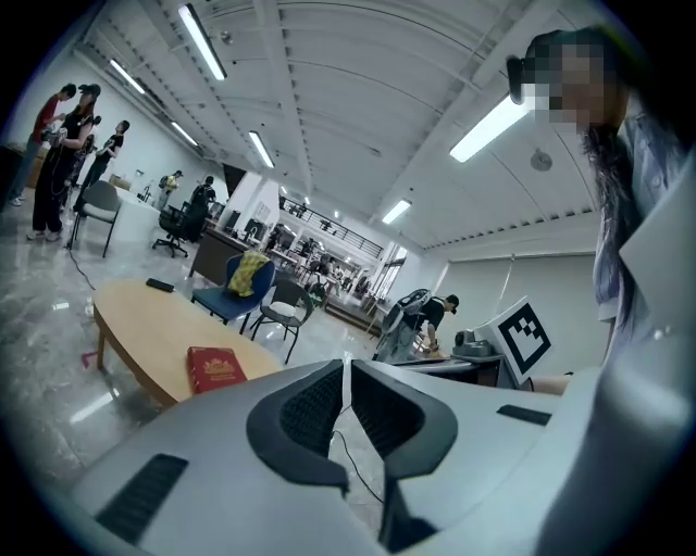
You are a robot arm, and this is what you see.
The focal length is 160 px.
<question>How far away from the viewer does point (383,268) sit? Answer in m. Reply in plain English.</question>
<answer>The camera sees point (383,268) at a depth of 4.20 m.</answer>
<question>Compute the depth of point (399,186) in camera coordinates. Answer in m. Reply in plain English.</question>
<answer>Point (399,186) sits 2.39 m from the camera.</answer>
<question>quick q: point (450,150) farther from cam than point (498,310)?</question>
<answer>no</answer>
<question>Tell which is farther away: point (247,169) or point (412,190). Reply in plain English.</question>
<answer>When point (247,169) and point (412,190) are compared by camera distance, the farther is point (247,169).</answer>
